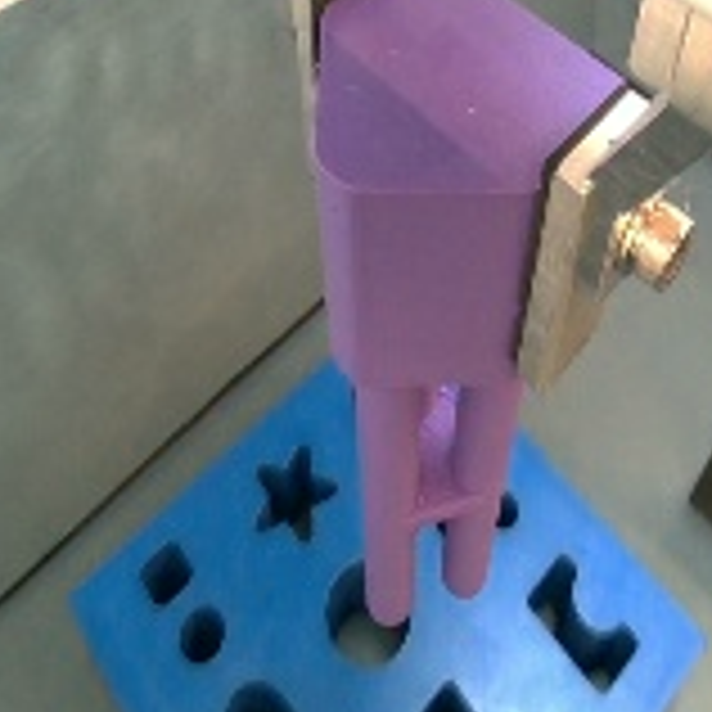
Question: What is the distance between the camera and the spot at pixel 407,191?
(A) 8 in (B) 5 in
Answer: (B)

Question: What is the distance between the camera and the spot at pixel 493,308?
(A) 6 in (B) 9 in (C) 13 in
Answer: (A)

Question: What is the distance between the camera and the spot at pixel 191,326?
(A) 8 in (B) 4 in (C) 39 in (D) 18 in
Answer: (D)

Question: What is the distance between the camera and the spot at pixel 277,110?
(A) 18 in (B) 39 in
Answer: (A)

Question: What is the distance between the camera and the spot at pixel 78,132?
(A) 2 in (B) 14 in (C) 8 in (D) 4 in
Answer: (B)

